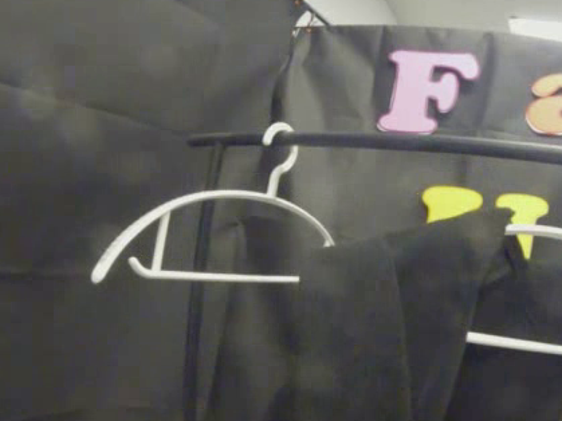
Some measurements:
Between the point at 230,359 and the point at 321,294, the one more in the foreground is the point at 321,294.
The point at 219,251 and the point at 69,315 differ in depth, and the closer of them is the point at 69,315.
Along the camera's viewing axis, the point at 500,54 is 47 inches out.
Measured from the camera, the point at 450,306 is 10 inches away.
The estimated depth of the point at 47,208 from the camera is 31 inches.
